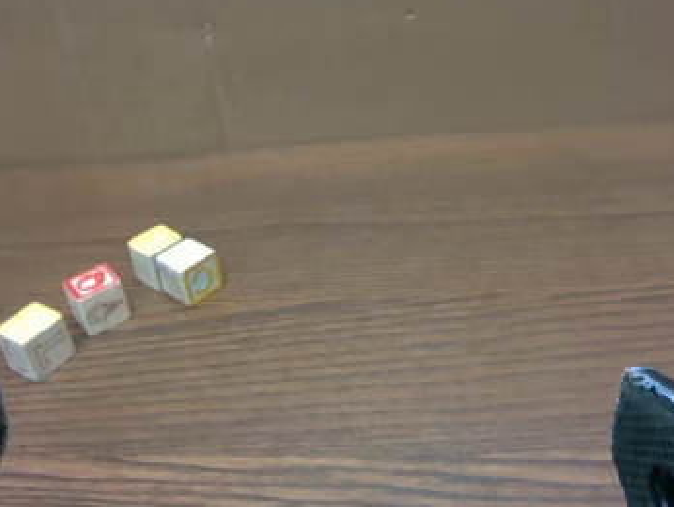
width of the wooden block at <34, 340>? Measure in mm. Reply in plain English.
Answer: Side to side, the width of the wooden block at <34, 340> is about 40 millimeters.
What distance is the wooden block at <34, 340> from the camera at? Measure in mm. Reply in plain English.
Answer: In this image, the depth of the wooden block at <34, 340> is roughly 367 millimeters.
